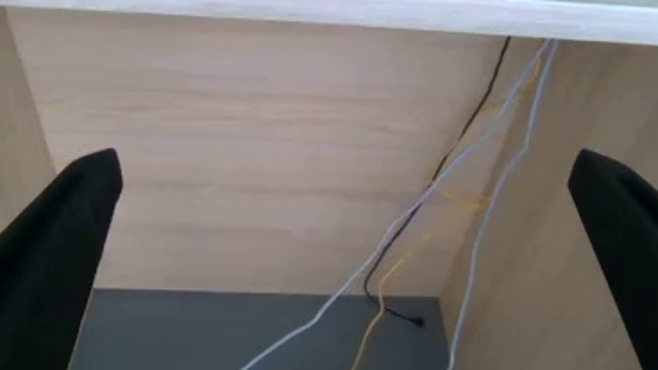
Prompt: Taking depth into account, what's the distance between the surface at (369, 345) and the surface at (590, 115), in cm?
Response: Close to 65.1cm.

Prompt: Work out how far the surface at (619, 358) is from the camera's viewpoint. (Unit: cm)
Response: Estimated at 66.2cm.

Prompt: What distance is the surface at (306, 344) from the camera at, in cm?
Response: Around 117.7cm.

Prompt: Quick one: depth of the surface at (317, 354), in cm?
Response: 116.5cm, roughly.

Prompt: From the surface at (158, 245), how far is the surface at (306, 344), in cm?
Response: Close to 34.8cm.

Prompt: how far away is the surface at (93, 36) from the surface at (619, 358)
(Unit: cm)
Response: approx 77.1cm

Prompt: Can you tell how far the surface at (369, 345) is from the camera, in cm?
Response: I'd estimate 118.6cm.

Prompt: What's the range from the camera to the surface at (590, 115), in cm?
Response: It's 73.5cm away.

